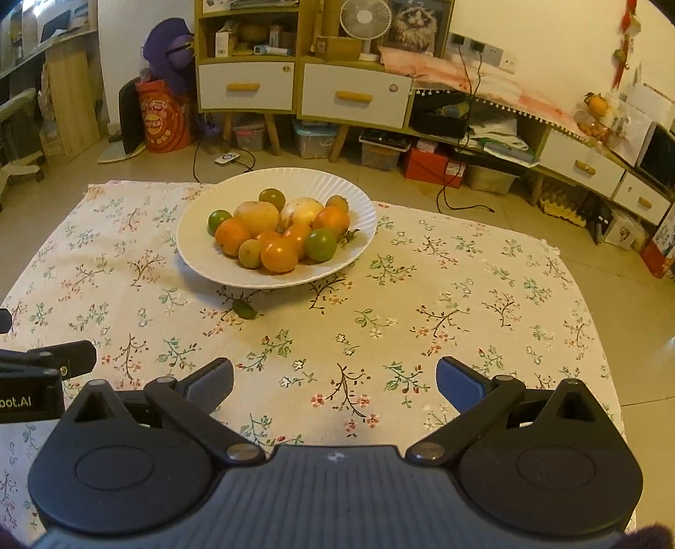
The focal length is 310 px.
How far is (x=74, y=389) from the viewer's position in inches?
7.91

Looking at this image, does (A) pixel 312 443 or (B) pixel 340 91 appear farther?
(B) pixel 340 91

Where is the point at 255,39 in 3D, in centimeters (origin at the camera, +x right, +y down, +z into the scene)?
(-29.7, -91.8, 86.8)

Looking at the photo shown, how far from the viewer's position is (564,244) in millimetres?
999

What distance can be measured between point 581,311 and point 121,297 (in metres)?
0.558

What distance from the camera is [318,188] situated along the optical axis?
36.8 cm

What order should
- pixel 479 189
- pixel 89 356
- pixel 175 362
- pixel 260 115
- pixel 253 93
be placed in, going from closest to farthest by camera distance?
pixel 89 356 → pixel 175 362 → pixel 253 93 → pixel 260 115 → pixel 479 189

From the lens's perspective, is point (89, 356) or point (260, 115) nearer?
point (89, 356)

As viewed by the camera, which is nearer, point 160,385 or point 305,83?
point 160,385

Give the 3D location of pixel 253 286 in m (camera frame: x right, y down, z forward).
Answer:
(-0.065, -0.001, 0.244)

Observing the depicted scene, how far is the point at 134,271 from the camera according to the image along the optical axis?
29.6 centimetres

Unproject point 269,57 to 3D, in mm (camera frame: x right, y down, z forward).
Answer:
(-217, -765, 824)

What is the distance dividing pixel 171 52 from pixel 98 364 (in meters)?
1.187

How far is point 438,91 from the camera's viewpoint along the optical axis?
848 mm

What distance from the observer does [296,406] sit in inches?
8.86

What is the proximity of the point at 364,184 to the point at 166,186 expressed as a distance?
2.518 ft

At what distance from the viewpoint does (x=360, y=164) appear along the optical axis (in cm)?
115.4

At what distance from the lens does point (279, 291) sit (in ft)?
0.979

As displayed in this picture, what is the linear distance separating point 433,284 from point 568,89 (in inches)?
54.81

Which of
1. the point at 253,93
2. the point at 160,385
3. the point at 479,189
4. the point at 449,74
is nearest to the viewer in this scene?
the point at 160,385

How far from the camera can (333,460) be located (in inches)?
2.14

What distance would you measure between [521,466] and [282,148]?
50.70 inches

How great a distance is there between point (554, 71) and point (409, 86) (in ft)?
2.442
